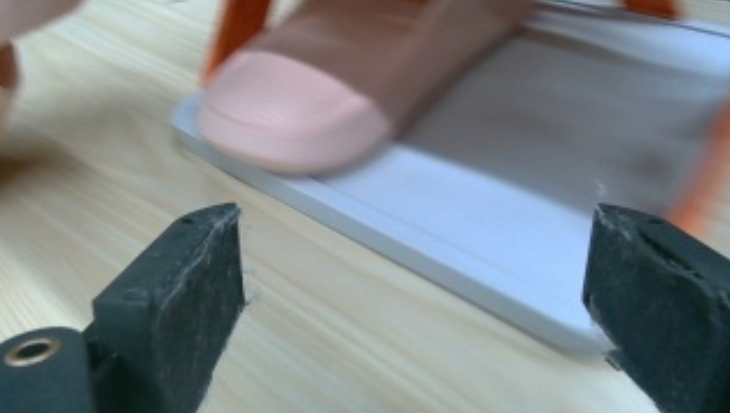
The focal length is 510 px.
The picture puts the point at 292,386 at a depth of 161 mm.
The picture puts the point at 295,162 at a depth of 206 mm.
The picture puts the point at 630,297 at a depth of 81 mm.
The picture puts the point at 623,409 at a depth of 149 mm.
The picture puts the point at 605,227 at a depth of 88 mm.
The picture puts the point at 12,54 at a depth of 203 mm.
